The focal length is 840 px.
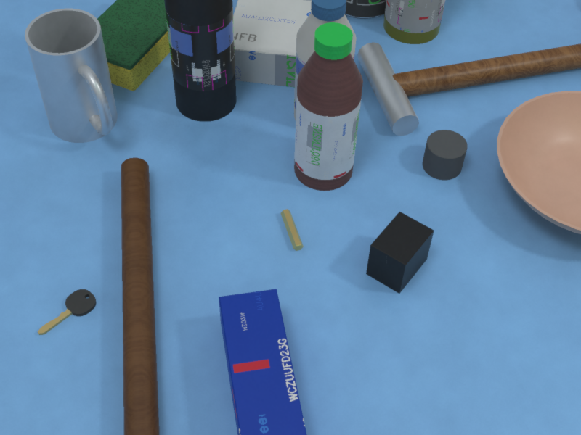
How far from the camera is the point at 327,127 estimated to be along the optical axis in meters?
0.699

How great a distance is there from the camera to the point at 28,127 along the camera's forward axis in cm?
80.4

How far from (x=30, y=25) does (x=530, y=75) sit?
0.489 metres

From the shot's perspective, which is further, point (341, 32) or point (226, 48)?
point (226, 48)

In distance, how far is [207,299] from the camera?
0.683 meters

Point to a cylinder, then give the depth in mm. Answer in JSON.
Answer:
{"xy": [444, 154], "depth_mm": 752}

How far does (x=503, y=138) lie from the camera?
757 mm

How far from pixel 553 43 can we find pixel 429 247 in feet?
1.110

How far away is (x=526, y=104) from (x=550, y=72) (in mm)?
106

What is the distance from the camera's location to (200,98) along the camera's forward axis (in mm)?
791

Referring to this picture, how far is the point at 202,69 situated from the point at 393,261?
254 mm

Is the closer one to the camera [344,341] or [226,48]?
[344,341]

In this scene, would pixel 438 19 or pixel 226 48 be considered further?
pixel 438 19

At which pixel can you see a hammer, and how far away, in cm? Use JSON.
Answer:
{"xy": [452, 77], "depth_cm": 83.1}

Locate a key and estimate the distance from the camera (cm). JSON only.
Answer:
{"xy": [73, 307], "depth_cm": 67.1}

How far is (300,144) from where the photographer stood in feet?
2.404

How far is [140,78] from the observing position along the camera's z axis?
0.839 metres

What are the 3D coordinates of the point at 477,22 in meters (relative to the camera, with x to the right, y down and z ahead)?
(0.206, -0.215, 0.922)

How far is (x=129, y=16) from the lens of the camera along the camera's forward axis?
0.861 m

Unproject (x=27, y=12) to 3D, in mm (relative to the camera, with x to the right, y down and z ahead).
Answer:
(-288, -225, 916)
